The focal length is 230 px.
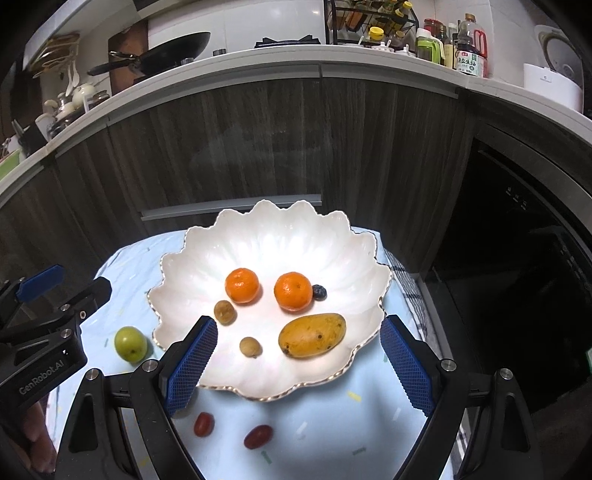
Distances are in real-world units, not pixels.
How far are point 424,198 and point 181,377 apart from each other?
70.6 cm

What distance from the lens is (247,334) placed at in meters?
0.255

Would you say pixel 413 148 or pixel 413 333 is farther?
pixel 413 148

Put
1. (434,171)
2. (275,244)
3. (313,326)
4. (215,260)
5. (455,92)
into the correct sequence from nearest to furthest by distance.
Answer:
(313,326), (215,260), (275,244), (455,92), (434,171)

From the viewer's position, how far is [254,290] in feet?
0.916

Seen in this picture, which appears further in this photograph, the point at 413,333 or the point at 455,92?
the point at 455,92

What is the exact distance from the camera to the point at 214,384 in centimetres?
16.2

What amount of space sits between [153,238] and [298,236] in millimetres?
314

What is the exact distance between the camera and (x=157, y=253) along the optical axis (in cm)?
38.1

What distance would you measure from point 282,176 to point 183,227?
356 mm

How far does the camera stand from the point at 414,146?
1.658 feet

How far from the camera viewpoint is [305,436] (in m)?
0.164

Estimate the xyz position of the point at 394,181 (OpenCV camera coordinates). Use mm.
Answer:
(268, -162, 577)

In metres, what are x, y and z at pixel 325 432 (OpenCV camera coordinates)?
(0.028, 0.187, 0.165)

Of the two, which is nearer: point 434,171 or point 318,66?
point 318,66

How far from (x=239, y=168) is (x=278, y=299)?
0.410 m

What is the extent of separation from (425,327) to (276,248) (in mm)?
247

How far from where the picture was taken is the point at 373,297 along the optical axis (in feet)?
0.769

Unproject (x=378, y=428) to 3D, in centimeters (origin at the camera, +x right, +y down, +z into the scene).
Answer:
(8.1, 18.4, 15.9)

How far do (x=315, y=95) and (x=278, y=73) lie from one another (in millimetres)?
98

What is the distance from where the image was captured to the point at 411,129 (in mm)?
476

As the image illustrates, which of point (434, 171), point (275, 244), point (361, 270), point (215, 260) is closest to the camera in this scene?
point (361, 270)

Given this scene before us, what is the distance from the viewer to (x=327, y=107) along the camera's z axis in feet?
1.507
